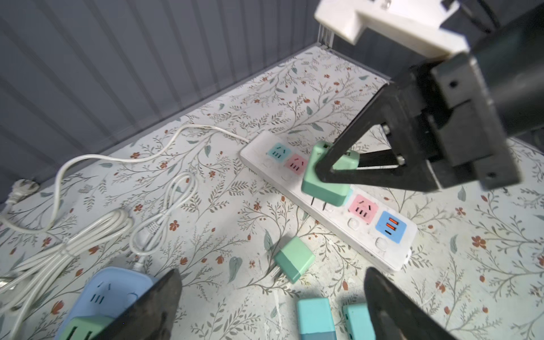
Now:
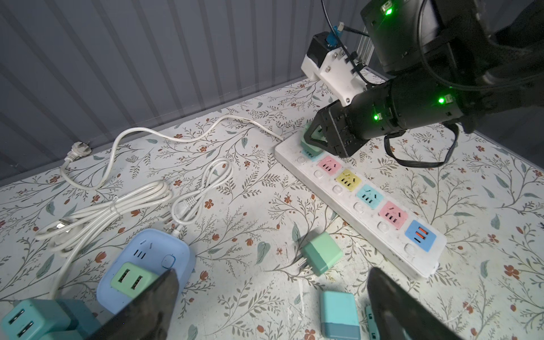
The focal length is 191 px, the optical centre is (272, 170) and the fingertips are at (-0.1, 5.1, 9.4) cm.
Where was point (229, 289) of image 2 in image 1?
[202, 315]
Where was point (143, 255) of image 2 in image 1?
[101, 299]
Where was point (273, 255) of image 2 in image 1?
[245, 269]
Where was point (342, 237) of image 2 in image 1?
[315, 237]
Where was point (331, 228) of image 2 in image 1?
[304, 229]
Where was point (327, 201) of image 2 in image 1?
[297, 202]
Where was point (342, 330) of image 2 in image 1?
[319, 338]
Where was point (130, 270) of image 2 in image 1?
[78, 327]
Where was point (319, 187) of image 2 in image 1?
[287, 189]
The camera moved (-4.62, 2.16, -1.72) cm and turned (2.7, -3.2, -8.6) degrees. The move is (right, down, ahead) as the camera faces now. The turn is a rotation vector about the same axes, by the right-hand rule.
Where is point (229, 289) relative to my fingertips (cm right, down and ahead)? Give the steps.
In image 1: (202, 315)
Lens distortion: small
Without the rotation = (202, 315) rotated by (-2.7, 3.2, 8.6) degrees = (190, 315)
Parallax in x = 190 - 229 = -39 px
Pixels from centre = 190 - 272 = -82 px
Depth = (focal length · move right - pixels from centre · move ahead) / parallax = (191 · (-4.62) - (-82) · (-1.72)) / (-39) = (-882.42 - 141.04) / (-39) = -1023.46 / (-39) = 26.2 cm
Right of the camera ≈ -5.9 cm
Down from the camera ≈ 15.4 cm
From the fingertips = (right, down, depth) - fingertips = (-5.9, 15.4, 26.2) - (-0.1, 5.1, 9.4) = (-5.8, 10.3, 16.8) cm
Between the fingers? no
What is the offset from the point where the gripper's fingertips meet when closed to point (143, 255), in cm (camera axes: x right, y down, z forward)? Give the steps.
In image 1: (101, 299)
Lens distortion: small
Without the rotation = (101, 299) rotated by (-2.7, 3.2, 8.6) degrees = (97, 279)
Parallax in x = 97 - 143 = -46 px
Pixels from centre = 97 - 272 = -175 px
Depth = (focal length · move right - pixels from centre · move ahead) / parallax = (191 · (-4.62) - (-175) · (-1.72)) / (-46) = (-882.42 - 301) / (-46) = -1183.42 / (-46) = 25.7 cm
Right of the camera ≈ -17.4 cm
Down from the camera ≈ 10.8 cm
From the fingertips = (right, down, depth) - fingertips = (-17.4, 10.8, 25.7) - (-0.1, 5.1, 9.4) = (-17.3, 5.7, 16.3) cm
Between the fingers? no
